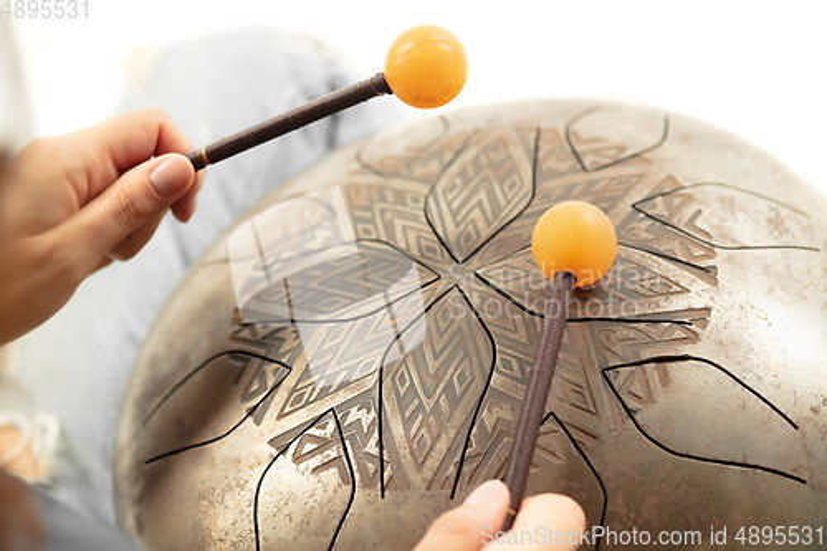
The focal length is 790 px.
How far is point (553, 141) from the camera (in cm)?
41.9
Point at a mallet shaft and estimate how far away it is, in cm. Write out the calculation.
Location: (536, 391)
Edges: (503, 530), (566, 272)
Apparent size = √((566 − 503)² + (530 − 272)²) = 266 px
Real size ≈ 9.9 cm
Depth = focal length × real size / apparent size = 790 × 9.9 / 266 = 29.4 cm
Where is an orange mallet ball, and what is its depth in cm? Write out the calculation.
Location: (425, 67)
Edges: (415, 106), (435, 27)
Apparent size = √((435 − 415)² + (106 − 27)²) = 81 px
Real size ≈ 3.4 cm
Depth = focal length × real size / apparent size = 790 × 3.4 / 81 = 33.2 cm
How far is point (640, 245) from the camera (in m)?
0.362
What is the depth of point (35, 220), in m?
0.353
